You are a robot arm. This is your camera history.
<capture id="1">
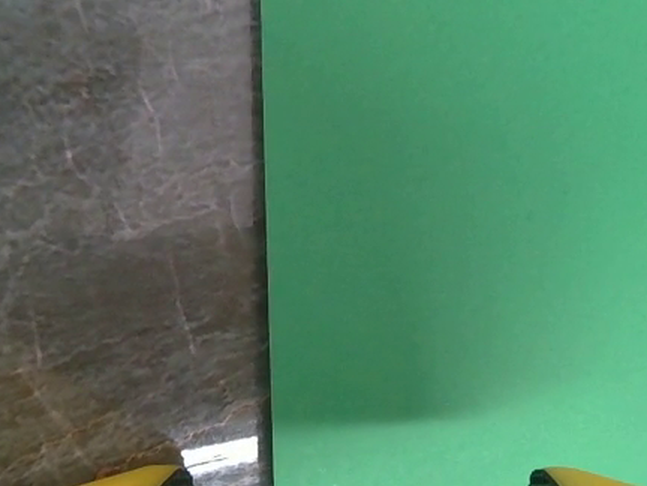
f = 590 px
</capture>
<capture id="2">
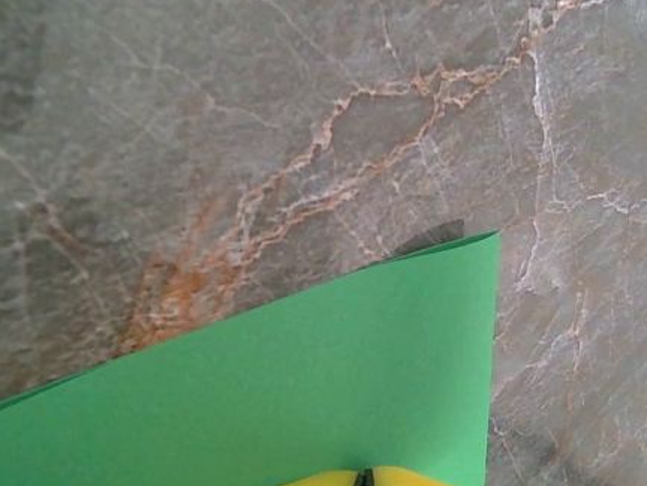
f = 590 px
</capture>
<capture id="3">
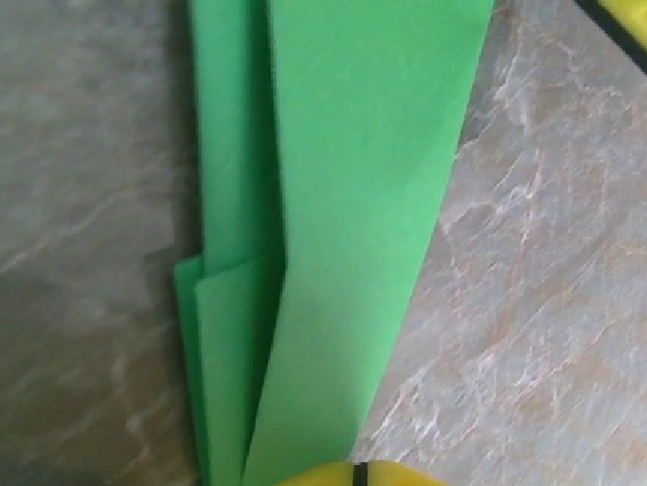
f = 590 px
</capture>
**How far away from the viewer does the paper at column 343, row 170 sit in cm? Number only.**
7.3

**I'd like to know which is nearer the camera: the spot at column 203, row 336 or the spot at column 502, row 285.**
spot at column 203, row 336

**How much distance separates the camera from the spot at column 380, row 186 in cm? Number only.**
7.8

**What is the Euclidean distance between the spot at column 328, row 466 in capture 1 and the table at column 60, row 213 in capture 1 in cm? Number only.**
6.2

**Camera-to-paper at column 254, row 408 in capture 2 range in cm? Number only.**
7.3

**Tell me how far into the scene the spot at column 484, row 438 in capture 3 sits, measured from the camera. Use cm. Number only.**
13.1

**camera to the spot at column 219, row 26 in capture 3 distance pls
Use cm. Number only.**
5.9

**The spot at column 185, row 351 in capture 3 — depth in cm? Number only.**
6.7

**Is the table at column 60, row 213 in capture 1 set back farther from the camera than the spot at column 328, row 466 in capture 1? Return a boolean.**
False

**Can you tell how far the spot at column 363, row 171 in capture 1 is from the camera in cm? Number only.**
9.4

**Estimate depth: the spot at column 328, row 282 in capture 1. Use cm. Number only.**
9.6

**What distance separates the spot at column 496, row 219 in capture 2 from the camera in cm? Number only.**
9.2

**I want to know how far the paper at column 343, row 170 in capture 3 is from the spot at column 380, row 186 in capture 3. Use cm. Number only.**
0.7

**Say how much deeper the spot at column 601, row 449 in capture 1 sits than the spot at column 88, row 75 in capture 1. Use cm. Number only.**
6.4

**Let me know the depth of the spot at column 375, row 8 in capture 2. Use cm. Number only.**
6.9

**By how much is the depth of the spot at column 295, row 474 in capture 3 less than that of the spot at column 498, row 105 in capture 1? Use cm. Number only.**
2.0

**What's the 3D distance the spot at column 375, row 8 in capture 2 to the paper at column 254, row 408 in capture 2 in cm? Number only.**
5.0

